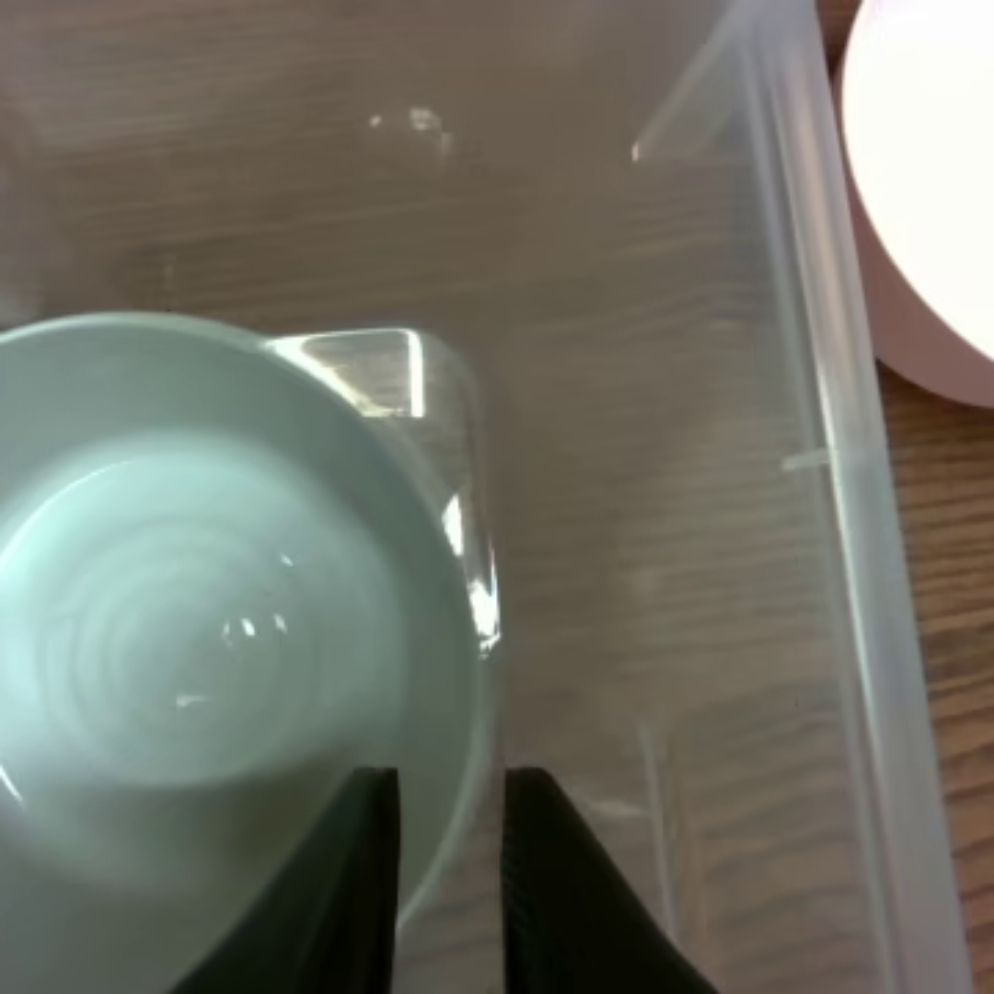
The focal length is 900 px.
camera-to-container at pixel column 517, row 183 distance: 22.3 cm
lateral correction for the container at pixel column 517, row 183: Right
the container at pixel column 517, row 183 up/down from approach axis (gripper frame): 4.9 cm up
